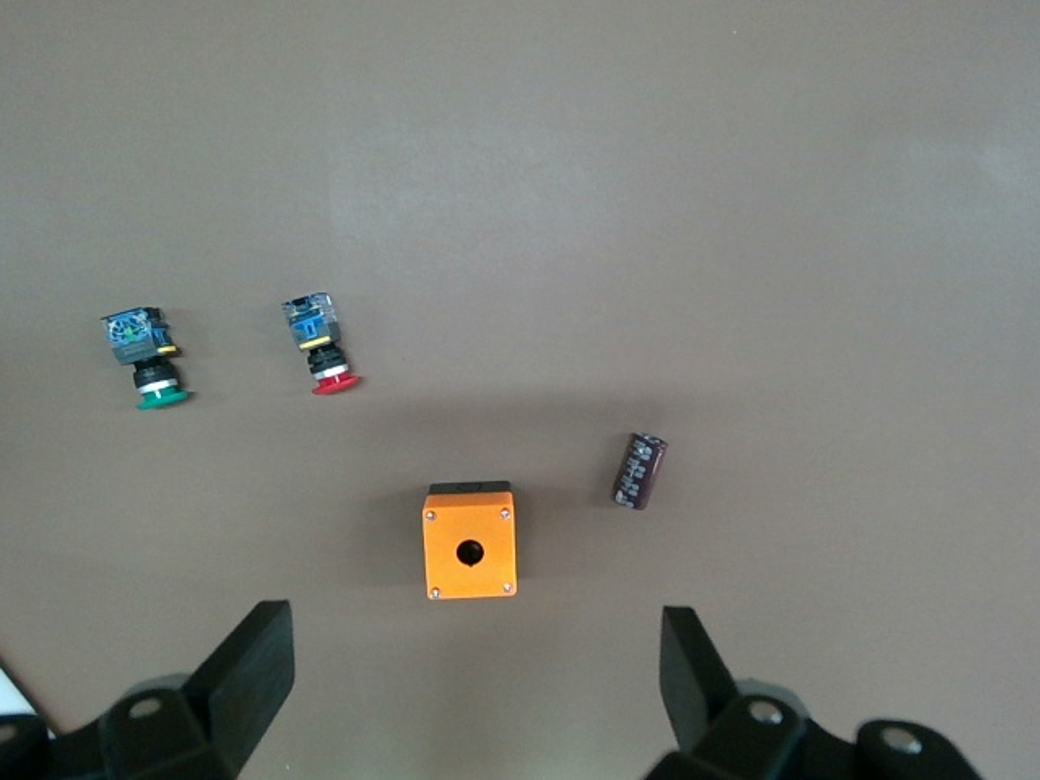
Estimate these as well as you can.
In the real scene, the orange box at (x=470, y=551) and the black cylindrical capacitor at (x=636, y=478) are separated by 15.3 cm, point to point.
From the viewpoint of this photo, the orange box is 50.8 cm away.
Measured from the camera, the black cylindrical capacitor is 53.9 cm away.
